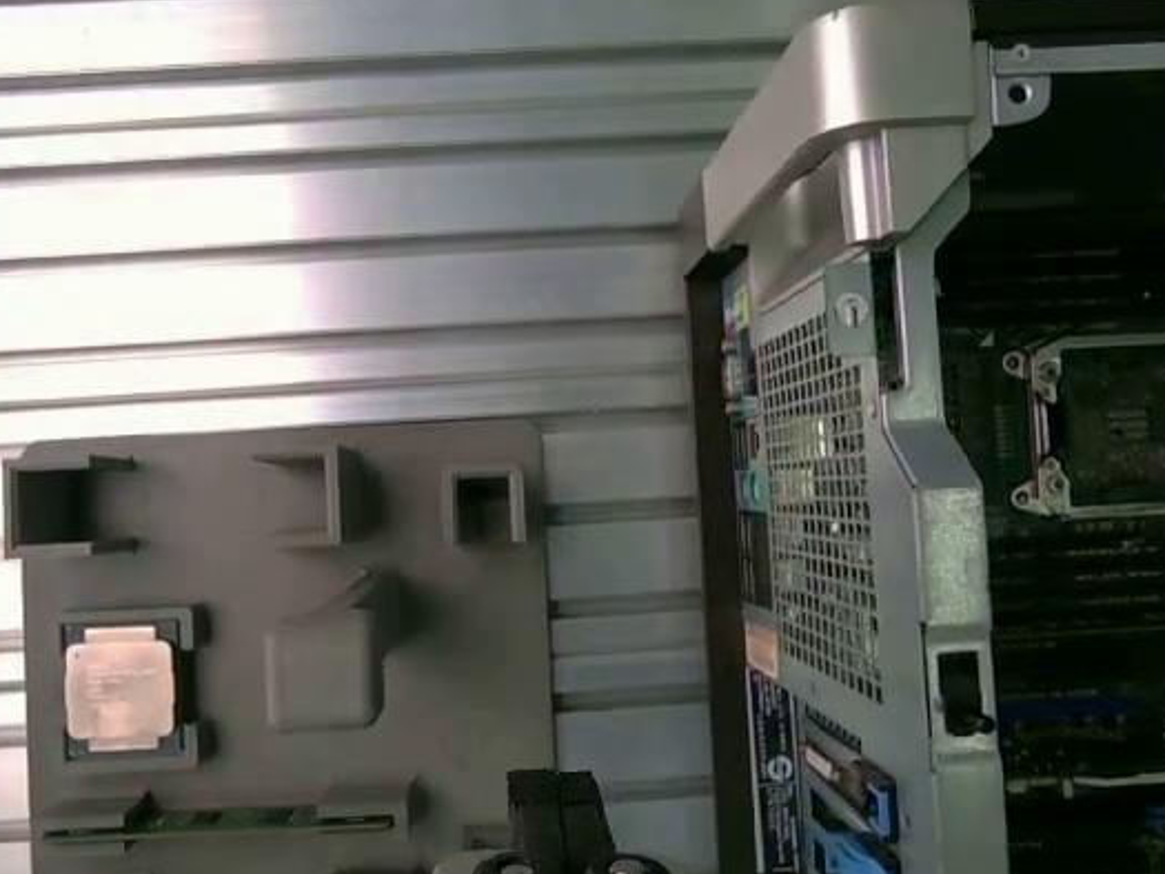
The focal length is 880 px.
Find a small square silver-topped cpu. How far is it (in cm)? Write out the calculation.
Position in the image: (118, 664)
Endpoints: (119, 626), (119, 750)
Size in pixels = 750 − 626 = 124 px
Real size ≈ 5.0 cm
Distance from the camera = focal length × real size / size in pixels = 880 × 5.0 / 124 = 35.5 cm
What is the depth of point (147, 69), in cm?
38.0
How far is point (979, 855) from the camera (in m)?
0.206
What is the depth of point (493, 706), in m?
0.368
